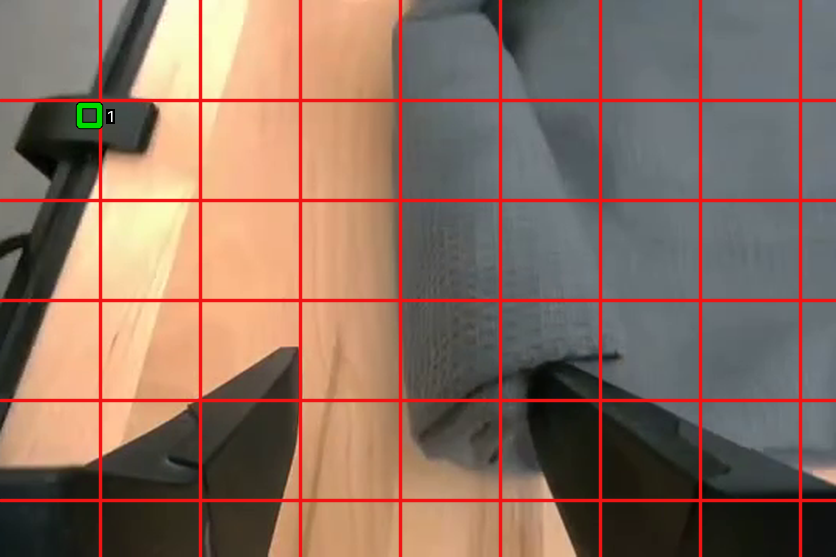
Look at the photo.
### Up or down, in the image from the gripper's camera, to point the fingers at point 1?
Up.

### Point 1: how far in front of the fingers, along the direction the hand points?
Approximately 13.1 cm.

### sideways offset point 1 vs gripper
13.1 cm left.

